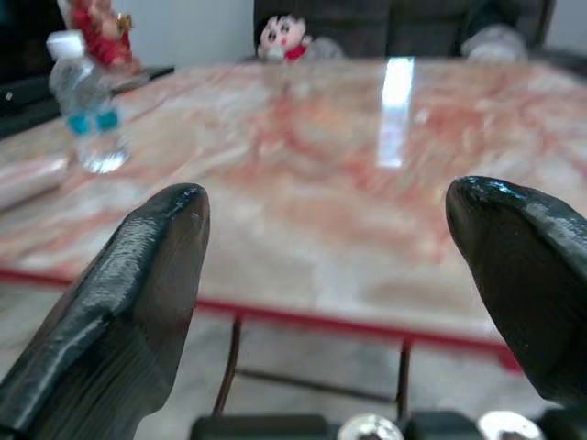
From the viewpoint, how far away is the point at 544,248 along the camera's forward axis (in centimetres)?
6.5

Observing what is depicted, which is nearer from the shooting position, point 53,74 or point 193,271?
point 193,271

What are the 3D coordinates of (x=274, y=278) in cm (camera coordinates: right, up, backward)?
(-1.3, -4.3, -25.4)

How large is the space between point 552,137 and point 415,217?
0.857ft

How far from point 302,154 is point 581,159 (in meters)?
0.292

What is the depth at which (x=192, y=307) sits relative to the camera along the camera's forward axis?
8.5 cm

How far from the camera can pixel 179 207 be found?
77 millimetres

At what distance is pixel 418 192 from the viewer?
341mm

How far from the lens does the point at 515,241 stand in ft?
0.239

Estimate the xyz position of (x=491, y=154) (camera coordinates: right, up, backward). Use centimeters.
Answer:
(21.6, 6.6, -40.3)

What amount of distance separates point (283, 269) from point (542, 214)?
203 mm

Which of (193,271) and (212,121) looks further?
(212,121)

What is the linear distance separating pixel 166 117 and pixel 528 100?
22.44 inches

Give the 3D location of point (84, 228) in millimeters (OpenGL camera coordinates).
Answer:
(-179, -12, -319)

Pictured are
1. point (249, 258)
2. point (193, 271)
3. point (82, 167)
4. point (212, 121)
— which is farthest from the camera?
point (212, 121)

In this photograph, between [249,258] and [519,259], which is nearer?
[519,259]

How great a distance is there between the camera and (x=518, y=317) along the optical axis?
7.5cm

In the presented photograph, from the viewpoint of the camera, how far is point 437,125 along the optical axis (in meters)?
0.492

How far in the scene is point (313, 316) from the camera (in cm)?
22.5

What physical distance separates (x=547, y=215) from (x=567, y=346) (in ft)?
0.075

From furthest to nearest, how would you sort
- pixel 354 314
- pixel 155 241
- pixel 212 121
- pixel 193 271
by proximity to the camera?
pixel 212 121 → pixel 354 314 → pixel 193 271 → pixel 155 241

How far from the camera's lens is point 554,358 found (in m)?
0.066

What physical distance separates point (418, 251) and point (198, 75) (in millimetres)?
776
